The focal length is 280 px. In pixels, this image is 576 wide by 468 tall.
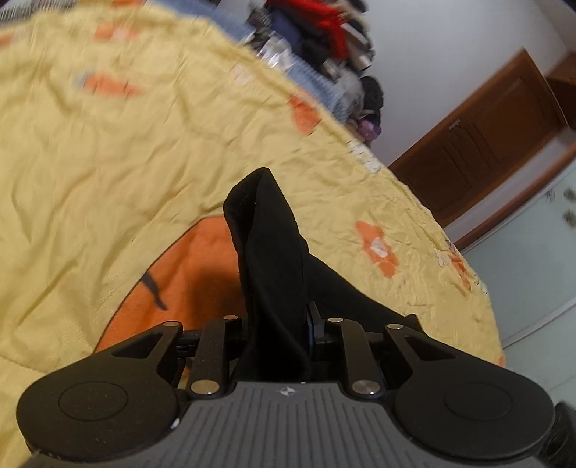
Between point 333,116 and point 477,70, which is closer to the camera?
point 333,116

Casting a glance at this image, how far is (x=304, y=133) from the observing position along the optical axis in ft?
1.594

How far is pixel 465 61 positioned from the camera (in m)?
1.672

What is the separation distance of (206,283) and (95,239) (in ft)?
0.298

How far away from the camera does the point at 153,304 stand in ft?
0.535

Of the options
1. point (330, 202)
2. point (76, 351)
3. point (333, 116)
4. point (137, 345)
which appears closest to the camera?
point (137, 345)

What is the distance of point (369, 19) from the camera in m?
1.713

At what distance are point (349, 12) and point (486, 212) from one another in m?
2.100

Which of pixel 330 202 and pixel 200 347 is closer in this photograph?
pixel 200 347

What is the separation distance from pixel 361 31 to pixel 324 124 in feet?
5.418

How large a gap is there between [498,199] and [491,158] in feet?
1.297

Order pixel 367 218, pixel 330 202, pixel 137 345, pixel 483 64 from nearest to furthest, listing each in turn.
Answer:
pixel 137 345 < pixel 330 202 < pixel 367 218 < pixel 483 64

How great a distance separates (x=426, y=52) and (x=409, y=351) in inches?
101.90

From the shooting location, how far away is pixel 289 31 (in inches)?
52.16

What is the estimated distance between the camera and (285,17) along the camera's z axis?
1316 millimetres

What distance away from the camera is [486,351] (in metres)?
0.502

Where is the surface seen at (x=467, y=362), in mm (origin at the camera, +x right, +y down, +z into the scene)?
(52, 37, 60)

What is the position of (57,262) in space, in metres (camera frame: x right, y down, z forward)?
(-0.149, 0.017, 0.130)

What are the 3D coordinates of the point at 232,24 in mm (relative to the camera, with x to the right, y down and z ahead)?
(-177, -678, 682)

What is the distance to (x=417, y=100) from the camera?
2.029 m

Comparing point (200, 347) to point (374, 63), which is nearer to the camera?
point (200, 347)

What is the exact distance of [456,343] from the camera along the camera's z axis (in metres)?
0.416

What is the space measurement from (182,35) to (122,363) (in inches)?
23.46
